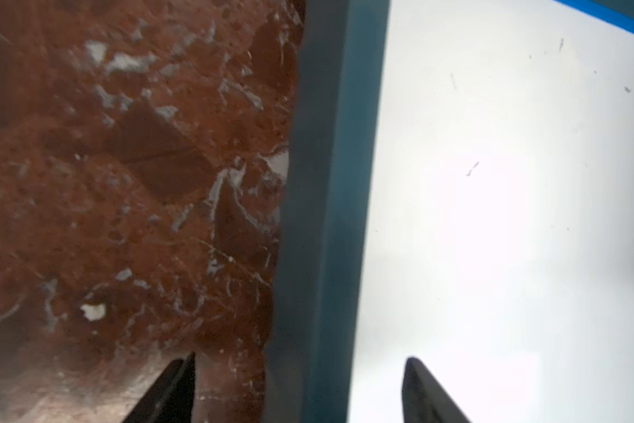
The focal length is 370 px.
In which lateral direction, left or right, does the blue-rimmed whiteboard at (519, 262) sit relative to the gripper?
right

How much further along its pointing direction must the tool tip go to reach the level of the blue-rimmed whiteboard at (519, 262)? In millimeters, please.
53

